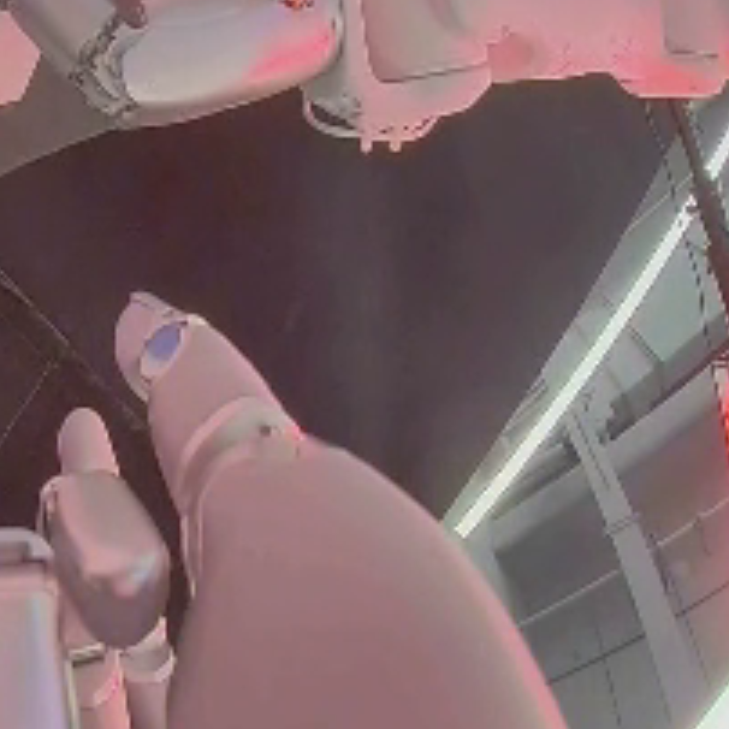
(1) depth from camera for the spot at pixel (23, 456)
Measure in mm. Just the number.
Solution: 706
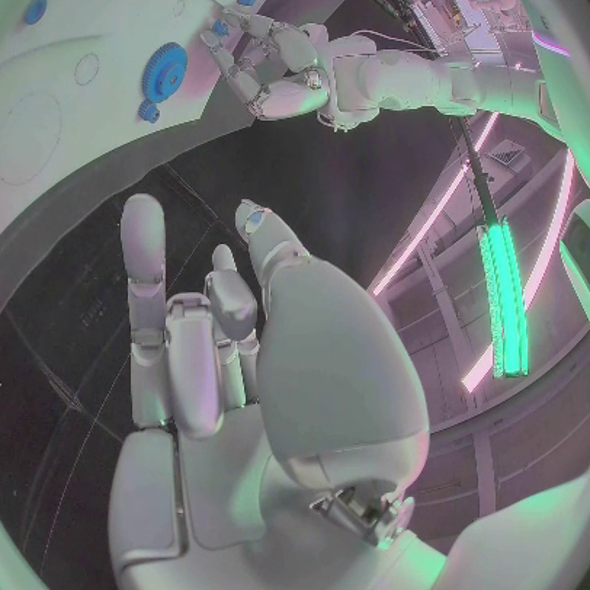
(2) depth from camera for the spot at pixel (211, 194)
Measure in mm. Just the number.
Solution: 859
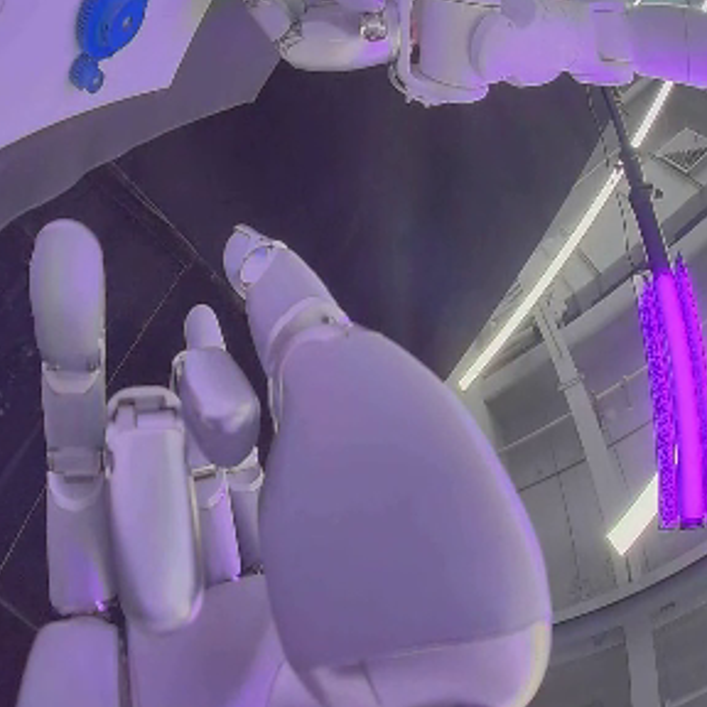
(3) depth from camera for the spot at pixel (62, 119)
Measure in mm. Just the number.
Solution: 166
